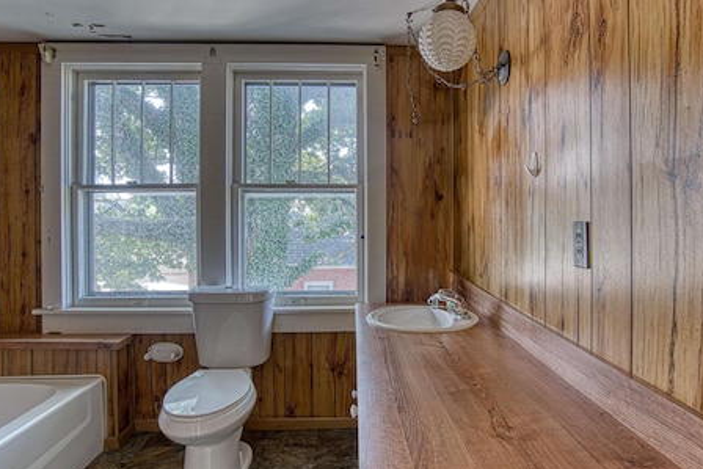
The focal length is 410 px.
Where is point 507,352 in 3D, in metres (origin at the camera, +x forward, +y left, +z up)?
(1.34, -0.53, -0.39)

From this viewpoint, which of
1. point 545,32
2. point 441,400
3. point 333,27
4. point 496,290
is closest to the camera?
point 441,400

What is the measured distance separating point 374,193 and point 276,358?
3.81 feet

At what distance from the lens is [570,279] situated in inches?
44.4

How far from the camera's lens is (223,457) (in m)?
1.97

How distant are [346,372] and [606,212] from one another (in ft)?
6.34

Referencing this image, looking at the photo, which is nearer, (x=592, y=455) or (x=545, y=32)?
(x=592, y=455)

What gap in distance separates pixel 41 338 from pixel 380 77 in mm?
2502

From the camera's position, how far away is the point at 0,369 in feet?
8.13

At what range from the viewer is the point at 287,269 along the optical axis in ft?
8.51

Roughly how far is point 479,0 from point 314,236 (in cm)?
158

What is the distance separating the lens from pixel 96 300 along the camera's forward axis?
2.67m

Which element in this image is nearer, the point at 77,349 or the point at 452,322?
the point at 452,322

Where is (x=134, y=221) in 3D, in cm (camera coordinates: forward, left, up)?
(267, 134, 8)

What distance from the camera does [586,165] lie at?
1.03 metres

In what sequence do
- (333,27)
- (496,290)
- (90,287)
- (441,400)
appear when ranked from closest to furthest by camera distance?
(441,400), (496,290), (333,27), (90,287)

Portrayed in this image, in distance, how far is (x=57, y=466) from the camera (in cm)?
208

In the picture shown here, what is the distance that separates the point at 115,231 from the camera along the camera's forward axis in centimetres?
269

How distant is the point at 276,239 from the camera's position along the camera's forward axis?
8.56 ft

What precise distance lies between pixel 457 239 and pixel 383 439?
1706mm

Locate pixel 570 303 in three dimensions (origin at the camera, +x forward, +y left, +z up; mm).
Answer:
(1129, -633, -197)

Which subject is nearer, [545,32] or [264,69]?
[545,32]

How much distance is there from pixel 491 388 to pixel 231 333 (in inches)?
63.8
